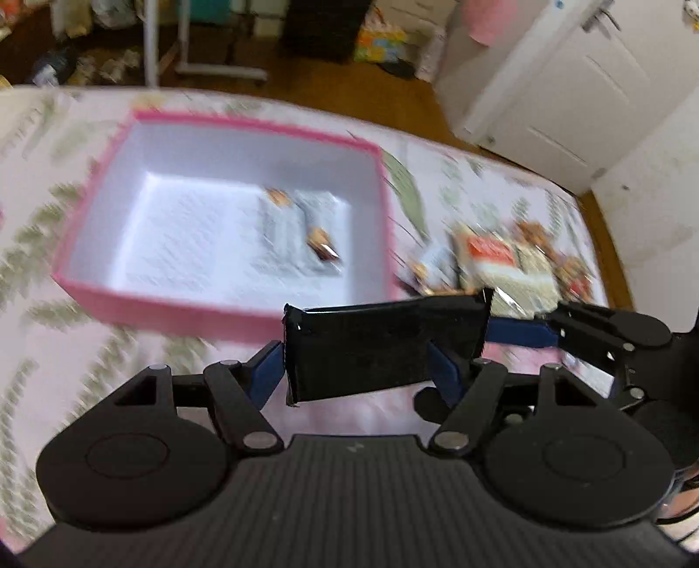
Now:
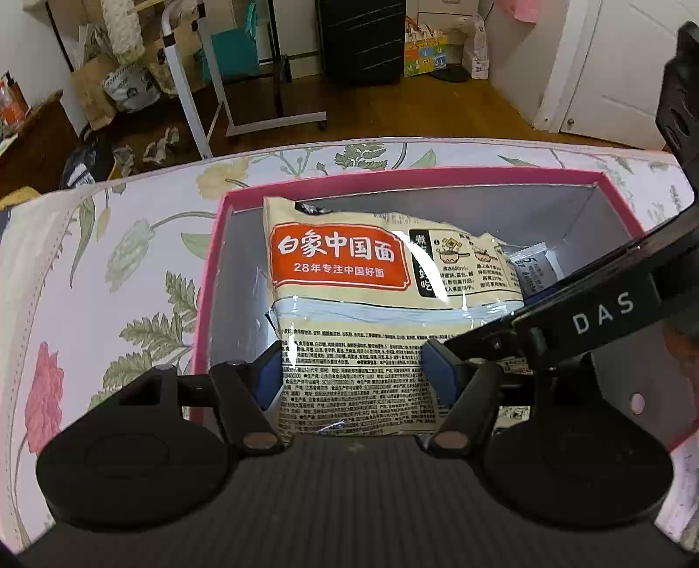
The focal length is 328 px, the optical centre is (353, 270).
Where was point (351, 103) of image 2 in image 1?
[293, 69]
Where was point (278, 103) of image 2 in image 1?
[229, 53]
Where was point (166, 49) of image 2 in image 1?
out of view
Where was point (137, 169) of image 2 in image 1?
[93, 81]
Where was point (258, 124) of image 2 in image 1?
[205, 67]
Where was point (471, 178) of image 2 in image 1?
[271, 130]
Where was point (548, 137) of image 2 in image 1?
[462, 146]
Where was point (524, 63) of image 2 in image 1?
[465, 77]
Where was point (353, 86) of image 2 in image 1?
[302, 55]
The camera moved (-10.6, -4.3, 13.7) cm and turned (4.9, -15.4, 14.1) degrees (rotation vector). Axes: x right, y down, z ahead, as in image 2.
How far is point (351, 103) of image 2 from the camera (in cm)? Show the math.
In image 1: (293, 69)
Lens distortion: too large to triangulate
Depth ≈ 122.5 cm
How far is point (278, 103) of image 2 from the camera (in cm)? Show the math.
In image 1: (229, 53)
Lens distortion: too large to triangulate
Depth ≈ 110.6 cm
